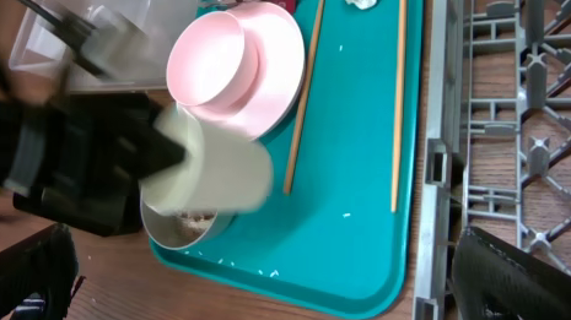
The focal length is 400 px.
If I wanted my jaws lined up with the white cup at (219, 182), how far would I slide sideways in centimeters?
About 3.4 cm left, I think.
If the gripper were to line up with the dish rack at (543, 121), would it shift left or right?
The answer is right.
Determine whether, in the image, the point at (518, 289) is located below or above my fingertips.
The point at (518, 289) appears below the fingertips in the image.
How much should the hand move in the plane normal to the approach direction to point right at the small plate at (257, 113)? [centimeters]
Move the gripper 0.9 cm left and 12.7 cm down.
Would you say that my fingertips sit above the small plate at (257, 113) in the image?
No.
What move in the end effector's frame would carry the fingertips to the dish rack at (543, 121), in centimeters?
In the end effector's own frame, reaching the dish rack at (543, 121) takes a move of 21.5 cm right, 7.0 cm down and 20.0 cm forward.
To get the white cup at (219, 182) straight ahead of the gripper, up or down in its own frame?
In gripper coordinates, the vertical direction toward the white cup at (219, 182) is down.
